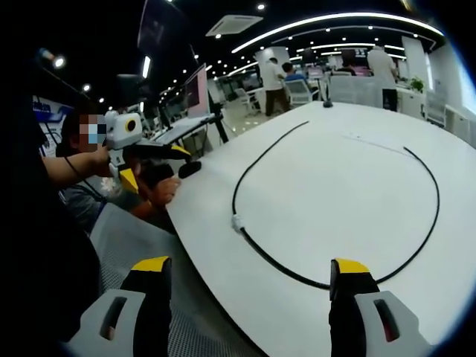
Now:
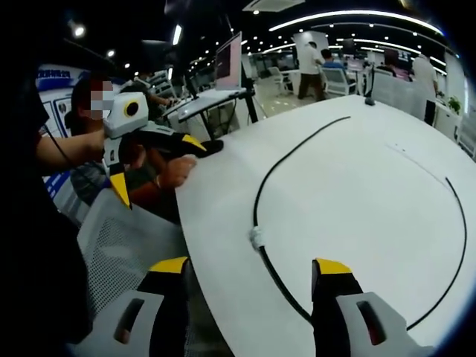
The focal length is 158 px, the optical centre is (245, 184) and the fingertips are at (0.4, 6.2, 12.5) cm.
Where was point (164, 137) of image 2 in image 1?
[156, 149]
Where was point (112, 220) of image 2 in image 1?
[116, 233]
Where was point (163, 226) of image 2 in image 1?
[162, 234]
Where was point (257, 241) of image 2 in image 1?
[237, 224]
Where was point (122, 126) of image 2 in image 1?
[123, 139]
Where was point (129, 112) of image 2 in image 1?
[129, 128]
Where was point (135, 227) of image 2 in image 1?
[138, 237]
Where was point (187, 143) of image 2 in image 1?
[176, 151]
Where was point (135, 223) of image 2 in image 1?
[138, 233]
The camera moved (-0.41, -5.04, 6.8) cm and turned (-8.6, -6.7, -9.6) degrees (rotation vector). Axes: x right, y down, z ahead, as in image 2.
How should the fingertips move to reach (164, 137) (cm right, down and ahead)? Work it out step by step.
Same point in image 1: (156, 149)
Lens distortion: too large to triangulate
Depth ~ 23.7 cm
Right of the camera ~ -13.8 cm
Down from the camera ~ -7.9 cm
Offset = (right, down, depth) - fingertips = (-13.8, -7.9, 23.7) - (0.4, 6.2, 12.5) = (-14.2, -14.1, 11.2) cm
Between the fingers? no
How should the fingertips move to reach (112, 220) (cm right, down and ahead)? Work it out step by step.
Same point in image 1: (116, 233)
Lens distortion: too large to triangulate
Depth ~ 19.0 cm
Right of the camera ~ -22.3 cm
Down from the camera ~ 6.1 cm
Offset = (right, down, depth) - fingertips = (-22.3, 6.1, 19.0) - (0.4, 6.2, 12.5) = (-22.7, -0.1, 6.5) cm
Between the fingers? no
